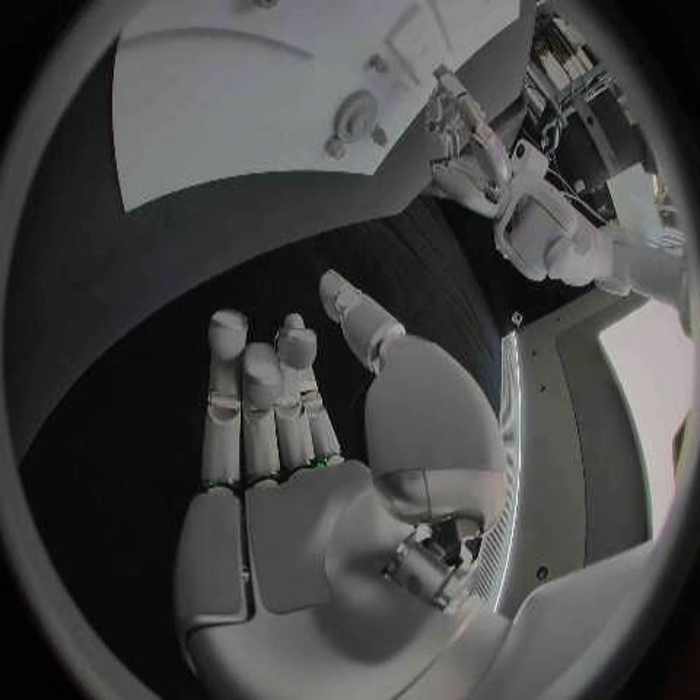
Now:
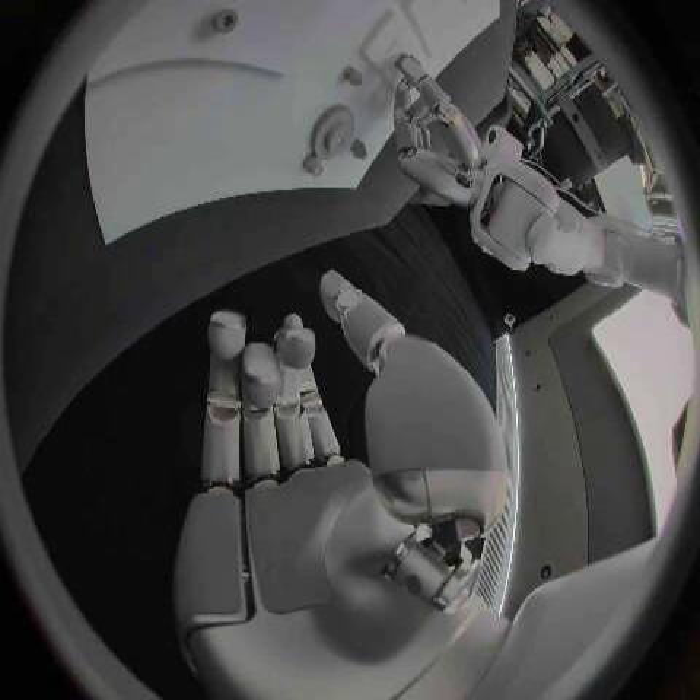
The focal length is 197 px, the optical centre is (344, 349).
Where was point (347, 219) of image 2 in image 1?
[362, 205]
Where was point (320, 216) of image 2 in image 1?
[336, 200]
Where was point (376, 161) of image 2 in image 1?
[395, 147]
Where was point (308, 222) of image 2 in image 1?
[325, 205]
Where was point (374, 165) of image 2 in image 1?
[392, 152]
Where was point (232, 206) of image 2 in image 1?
[254, 183]
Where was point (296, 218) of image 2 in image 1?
[314, 200]
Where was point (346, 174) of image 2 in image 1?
[365, 159]
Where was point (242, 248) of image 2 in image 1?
[260, 227]
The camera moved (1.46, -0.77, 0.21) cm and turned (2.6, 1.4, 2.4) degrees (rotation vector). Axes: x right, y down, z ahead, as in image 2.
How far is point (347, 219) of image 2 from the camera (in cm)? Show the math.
Match in image 1: (362, 205)
Lens distortion: too large to triangulate
Estimated depth ≈ 46.0 cm
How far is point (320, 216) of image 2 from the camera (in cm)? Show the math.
Match in image 1: (336, 200)
Lens distortion: too large to triangulate
Estimated depth ≈ 35.4 cm
